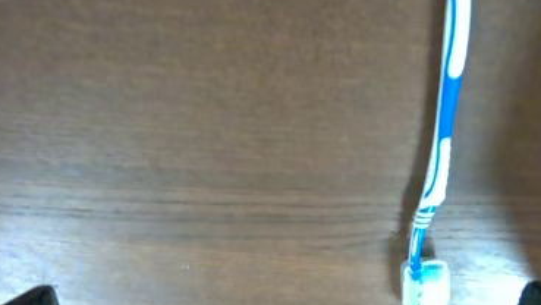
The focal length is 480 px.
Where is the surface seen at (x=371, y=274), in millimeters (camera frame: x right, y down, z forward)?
(59, 71, 275)

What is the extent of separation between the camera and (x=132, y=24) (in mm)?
235

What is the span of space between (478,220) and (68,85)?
0.756 feet

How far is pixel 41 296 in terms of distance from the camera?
0.297ft

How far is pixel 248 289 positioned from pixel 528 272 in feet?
0.535

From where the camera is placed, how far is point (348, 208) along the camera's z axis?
10.29 inches

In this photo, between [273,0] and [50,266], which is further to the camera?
[50,266]

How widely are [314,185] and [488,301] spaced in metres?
0.128

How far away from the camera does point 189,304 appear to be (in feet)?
0.955

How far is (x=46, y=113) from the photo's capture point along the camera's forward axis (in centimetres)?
25.5

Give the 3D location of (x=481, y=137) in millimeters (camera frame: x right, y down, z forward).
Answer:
(110, -8, 241)

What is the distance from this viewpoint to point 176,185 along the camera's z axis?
0.866ft

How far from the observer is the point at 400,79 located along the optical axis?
234 mm

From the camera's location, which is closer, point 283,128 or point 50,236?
point 283,128

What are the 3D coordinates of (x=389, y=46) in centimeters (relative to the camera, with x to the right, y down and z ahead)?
(5.8, -5.2, 22.9)

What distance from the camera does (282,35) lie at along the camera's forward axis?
231 millimetres

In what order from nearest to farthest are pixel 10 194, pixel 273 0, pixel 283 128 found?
pixel 273 0 → pixel 283 128 → pixel 10 194

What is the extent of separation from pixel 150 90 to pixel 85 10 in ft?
0.158

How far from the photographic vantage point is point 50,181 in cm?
26.9

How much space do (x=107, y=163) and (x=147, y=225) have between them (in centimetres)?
4.1

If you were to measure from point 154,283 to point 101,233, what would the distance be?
43 millimetres

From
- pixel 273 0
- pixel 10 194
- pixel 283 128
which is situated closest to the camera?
pixel 273 0
